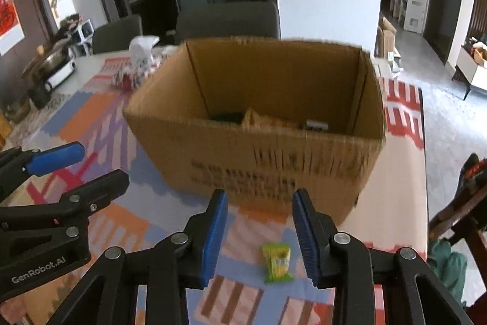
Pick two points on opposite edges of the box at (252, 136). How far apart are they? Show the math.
Physical size: about 19.5 cm
Edge pixels: (240, 205), (269, 40)
Size in pixels = sqrt((269 - 240)^2 + (205 - 40)^2) = 168 px
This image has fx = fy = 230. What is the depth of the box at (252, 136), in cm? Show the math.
Distance from the camera = focal length * physical size / size in pixels = 230 * 19.5 / 168 = 26.7 cm
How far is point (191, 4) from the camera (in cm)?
142.9
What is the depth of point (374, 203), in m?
0.25
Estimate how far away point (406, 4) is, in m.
2.37
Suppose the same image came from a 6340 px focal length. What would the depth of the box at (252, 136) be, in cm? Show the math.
Distance from the camera = focal length * physical size / size in pixels = 6340 * 19.5 / 168 = 735.9 cm
